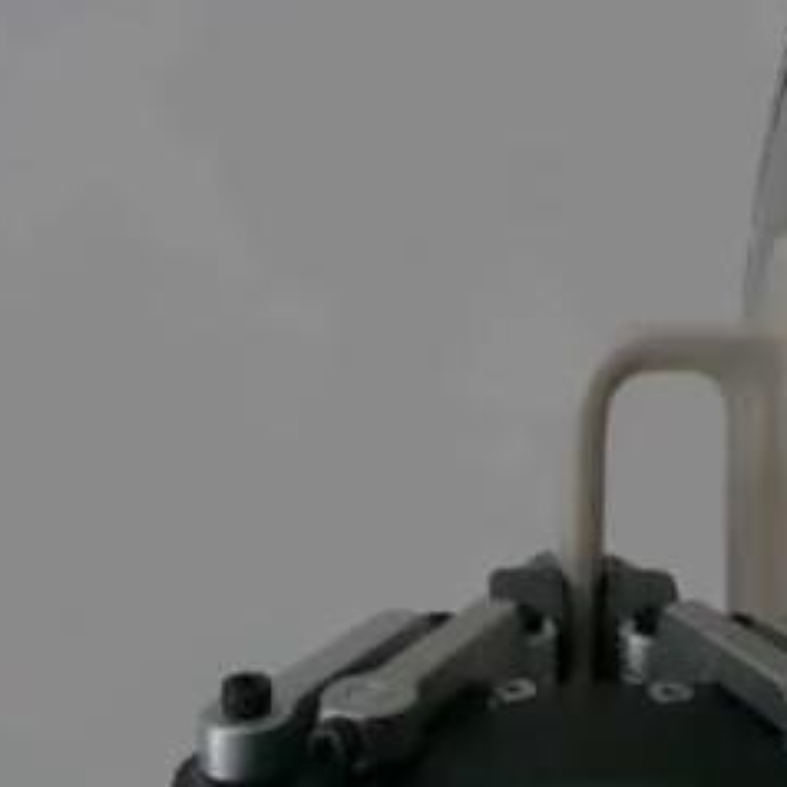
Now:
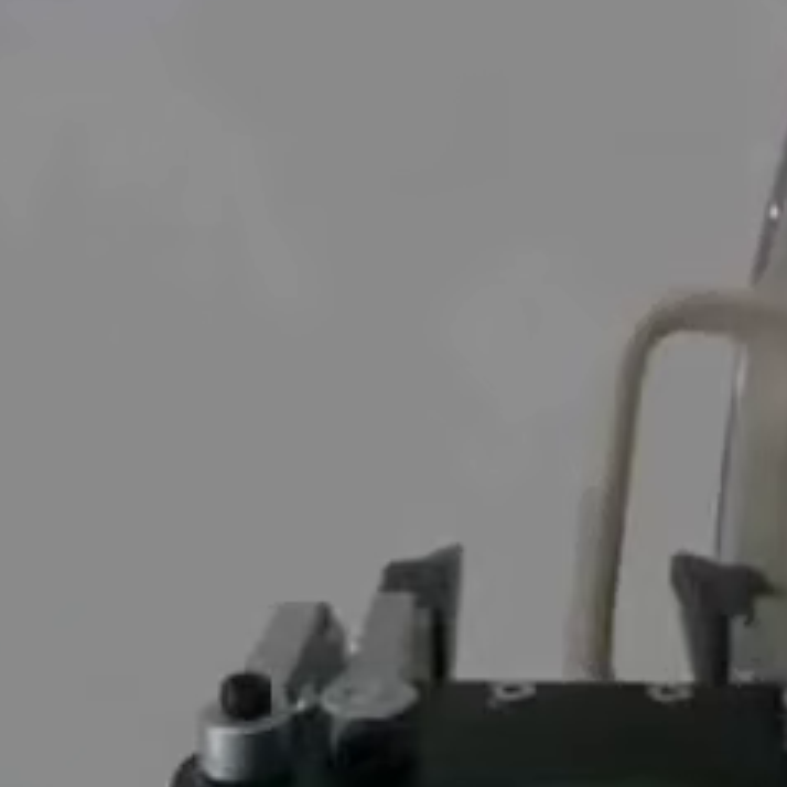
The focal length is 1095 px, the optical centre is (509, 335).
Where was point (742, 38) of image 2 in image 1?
[725, 30]
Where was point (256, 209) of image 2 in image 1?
[245, 264]
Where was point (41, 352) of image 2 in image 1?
[41, 434]
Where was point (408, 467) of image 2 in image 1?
[429, 512]
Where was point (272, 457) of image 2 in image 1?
[289, 517]
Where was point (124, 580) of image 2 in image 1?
[149, 660]
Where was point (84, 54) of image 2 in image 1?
[53, 125]
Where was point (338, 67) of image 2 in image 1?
[314, 108]
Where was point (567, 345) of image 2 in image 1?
[580, 368]
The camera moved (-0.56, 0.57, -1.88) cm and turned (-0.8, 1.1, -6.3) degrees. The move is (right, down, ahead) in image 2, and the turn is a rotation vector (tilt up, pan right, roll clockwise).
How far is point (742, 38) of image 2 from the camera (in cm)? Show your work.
Match in image 1: (725, 30)
Lens distortion: small
Corrected for the turn = (725, 30) rotated by (0.8, -1.1, 6.3) degrees = (737, 39)
Disparity in x = 737 - 742 = -5 px, too small to triangulate
Depth by eye ≈ 52.3 cm
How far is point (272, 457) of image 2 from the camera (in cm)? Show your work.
Match in image 1: (289, 517)
Lens distortion: small
Corrected for the turn = (289, 517) rotated by (0.8, -1.1, 6.3) degrees = (250, 476)
Disparity in x = 250 - 272 = -22 px
Pixels from centre = 250 - 509 = -259 px
Depth = (focal length × move right - pixels from centre × move ahead) / disparity = (1095 × (-0.56) - (-259) × (-1.88)) / (-22) = (-613.2 - 486.92) / (-22) = -1100.12 / (-22) = 50.0 cm
